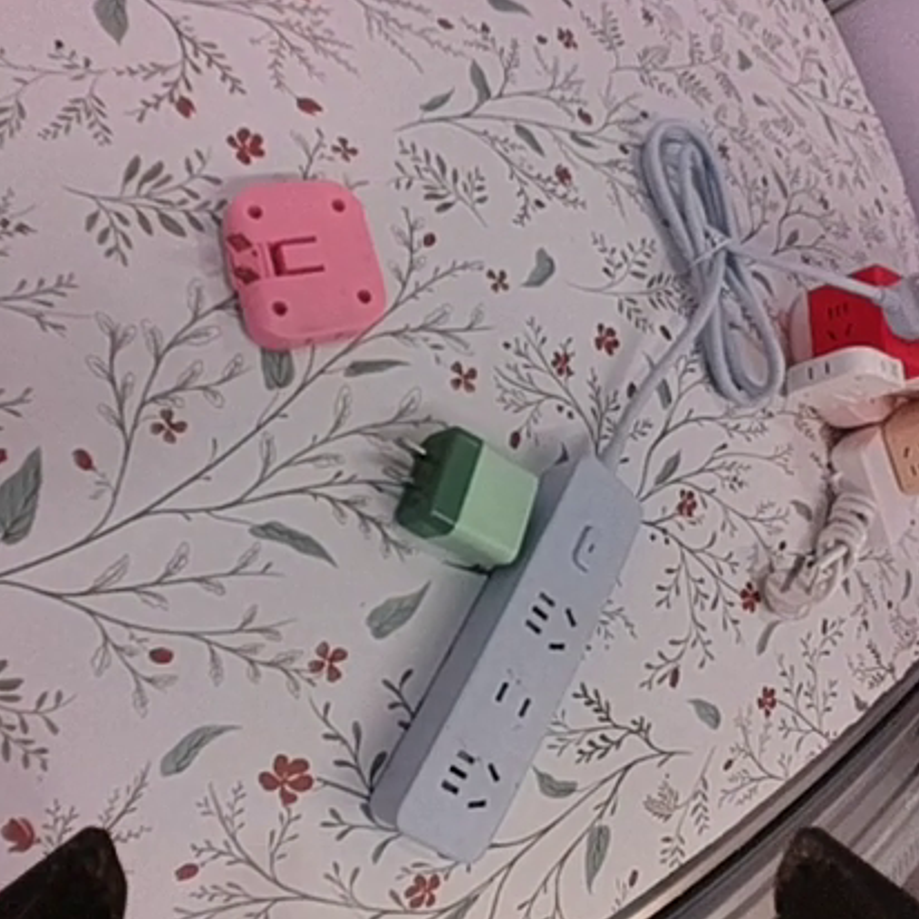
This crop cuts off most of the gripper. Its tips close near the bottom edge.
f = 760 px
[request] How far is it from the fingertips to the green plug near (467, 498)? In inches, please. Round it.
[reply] Close to 8 in.
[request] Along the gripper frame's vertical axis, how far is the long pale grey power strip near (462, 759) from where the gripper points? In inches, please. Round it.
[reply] Move 4 in down.
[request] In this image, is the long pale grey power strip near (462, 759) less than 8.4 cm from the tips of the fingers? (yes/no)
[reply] No
